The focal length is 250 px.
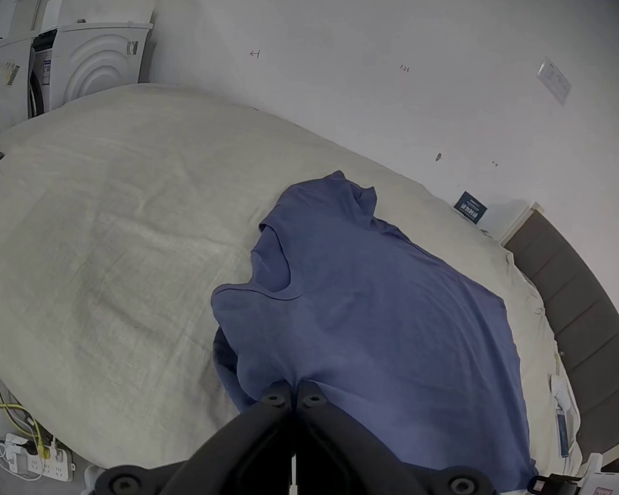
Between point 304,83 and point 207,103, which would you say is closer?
point 207,103

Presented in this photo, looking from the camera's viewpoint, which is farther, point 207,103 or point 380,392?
point 207,103

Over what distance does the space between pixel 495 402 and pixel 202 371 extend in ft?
1.583

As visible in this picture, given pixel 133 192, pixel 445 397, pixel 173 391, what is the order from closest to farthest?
pixel 173 391 → pixel 445 397 → pixel 133 192

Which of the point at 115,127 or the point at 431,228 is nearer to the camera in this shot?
the point at 115,127

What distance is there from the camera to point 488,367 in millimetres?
359

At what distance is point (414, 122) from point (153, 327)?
1.203 m

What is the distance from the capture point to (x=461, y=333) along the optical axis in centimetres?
38.8

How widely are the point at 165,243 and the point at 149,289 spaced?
0.237 ft

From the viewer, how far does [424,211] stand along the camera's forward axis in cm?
78.7

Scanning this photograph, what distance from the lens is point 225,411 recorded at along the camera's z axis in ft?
0.574

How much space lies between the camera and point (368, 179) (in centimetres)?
77.2

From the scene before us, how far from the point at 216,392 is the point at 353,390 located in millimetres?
145

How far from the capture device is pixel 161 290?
0.760 ft

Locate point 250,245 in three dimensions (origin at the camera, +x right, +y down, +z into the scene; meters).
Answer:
(-0.081, -0.003, 0.333)

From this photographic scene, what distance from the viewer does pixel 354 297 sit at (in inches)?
13.32

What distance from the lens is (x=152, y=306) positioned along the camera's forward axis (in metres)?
0.214

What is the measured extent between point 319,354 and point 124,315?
8.30 inches

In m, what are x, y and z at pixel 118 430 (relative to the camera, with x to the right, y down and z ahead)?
(-0.155, 0.145, 0.120)

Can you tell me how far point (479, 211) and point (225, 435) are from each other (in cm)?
144.5

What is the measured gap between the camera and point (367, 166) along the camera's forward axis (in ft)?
3.019

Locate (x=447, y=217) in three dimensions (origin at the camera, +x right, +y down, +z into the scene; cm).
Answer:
(55.1, -13.0, 89.4)

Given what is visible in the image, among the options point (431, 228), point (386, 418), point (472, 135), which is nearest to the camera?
point (386, 418)
